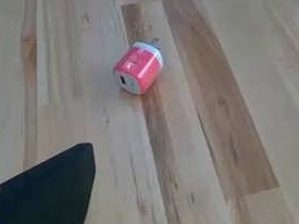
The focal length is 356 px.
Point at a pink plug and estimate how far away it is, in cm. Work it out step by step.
Location: (137, 70)
Endpoints: (125, 52), (157, 77)
Apparent span = √((157 - 125)² + (77 - 52)²) = 41 px
Real span ≈ 3.4 cm
Distance = focal length × real span / apparent span = 356 × 3.4 / 41 = 29.5 cm
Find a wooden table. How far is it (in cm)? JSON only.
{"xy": [288, 62], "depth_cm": 33.8}
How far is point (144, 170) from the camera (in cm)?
27.1
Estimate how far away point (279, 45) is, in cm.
35.2
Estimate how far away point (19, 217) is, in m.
0.066
